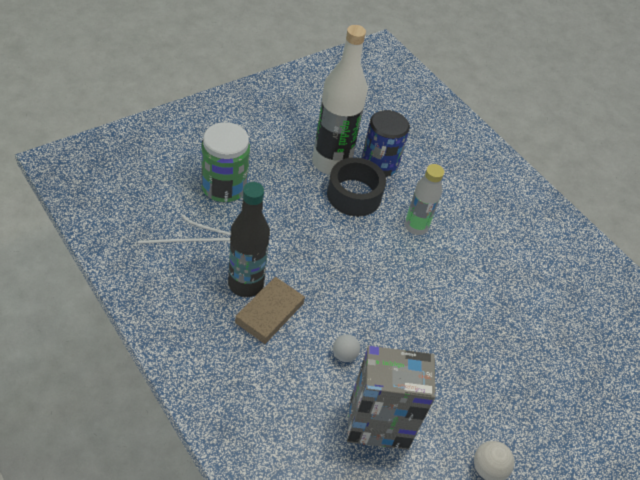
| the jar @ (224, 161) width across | 0.08 m |
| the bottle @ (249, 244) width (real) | 0.06 m |
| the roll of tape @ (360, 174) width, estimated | 0.10 m |
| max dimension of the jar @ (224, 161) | 0.14 m |
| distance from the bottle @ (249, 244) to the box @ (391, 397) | 0.32 m |
